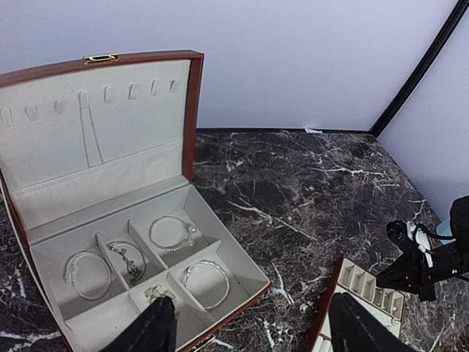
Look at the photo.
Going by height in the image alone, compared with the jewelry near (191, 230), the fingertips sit lower.
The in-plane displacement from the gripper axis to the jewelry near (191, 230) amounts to 8.0 cm left and 14.1 cm down.
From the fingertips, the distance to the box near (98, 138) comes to 23.6 cm.
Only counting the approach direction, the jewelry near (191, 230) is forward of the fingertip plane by 23.2 cm.
